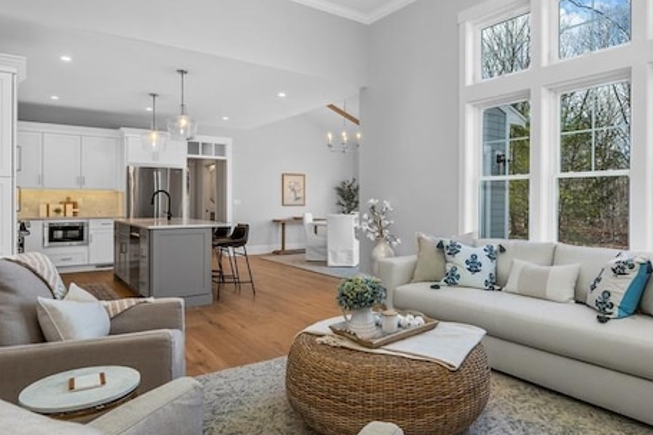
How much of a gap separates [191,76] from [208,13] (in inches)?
52.6

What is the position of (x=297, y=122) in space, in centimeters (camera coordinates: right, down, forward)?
(-71, -240, 1093)

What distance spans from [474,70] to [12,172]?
4.53 m

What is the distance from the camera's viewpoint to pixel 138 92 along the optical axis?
6747 millimetres

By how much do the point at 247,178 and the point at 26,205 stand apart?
162 inches

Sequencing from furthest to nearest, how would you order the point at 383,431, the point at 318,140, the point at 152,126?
the point at 318,140 > the point at 152,126 > the point at 383,431

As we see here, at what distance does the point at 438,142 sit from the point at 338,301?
9.94ft

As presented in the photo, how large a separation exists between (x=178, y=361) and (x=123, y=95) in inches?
236

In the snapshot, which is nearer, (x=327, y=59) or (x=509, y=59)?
(x=509, y=59)

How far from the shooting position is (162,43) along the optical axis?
170 inches

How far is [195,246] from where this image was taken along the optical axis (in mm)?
5231

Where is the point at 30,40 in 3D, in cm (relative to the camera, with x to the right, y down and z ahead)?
(-288, -174, 442)

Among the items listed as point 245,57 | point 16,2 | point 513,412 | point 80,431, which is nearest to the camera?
point 80,431

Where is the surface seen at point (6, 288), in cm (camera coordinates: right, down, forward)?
(-138, 30, 200)

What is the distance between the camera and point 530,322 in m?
2.71

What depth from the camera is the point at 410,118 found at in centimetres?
519

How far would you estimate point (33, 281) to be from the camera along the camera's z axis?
217cm

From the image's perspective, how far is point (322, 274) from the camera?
23.4 feet

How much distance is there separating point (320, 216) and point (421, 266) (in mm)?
7537

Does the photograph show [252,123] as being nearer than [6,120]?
No

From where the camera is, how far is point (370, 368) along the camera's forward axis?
2.02m

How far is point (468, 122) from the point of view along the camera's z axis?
4.52m

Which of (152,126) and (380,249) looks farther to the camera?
(152,126)
